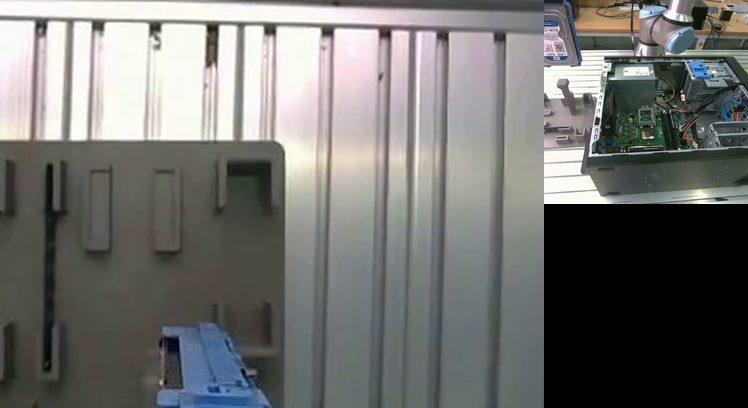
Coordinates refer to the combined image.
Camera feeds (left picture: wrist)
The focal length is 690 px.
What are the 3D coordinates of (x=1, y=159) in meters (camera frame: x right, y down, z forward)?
(-0.176, -0.029, 0.428)

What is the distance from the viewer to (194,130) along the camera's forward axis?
0.476 meters

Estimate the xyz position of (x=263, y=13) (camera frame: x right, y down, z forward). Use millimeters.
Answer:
(-7, -132, 487)

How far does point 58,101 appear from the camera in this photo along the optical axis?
1.523 ft

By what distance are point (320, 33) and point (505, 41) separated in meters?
0.130

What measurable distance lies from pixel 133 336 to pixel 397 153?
22.1cm

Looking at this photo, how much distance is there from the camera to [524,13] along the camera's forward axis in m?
0.512

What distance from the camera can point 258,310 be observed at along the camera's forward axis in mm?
465

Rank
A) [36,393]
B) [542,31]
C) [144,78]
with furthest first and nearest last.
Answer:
[542,31]
[144,78]
[36,393]

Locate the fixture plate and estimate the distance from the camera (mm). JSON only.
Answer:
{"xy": [130, 298], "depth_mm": 455}

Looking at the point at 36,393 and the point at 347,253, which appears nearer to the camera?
the point at 36,393

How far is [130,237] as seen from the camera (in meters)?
0.456

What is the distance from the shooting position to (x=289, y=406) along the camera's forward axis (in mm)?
473

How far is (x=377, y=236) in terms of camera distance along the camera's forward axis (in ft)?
1.609

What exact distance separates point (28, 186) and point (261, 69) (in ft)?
0.590

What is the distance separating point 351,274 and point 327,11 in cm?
18.3

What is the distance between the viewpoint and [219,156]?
0.430m

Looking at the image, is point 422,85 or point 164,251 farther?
point 422,85
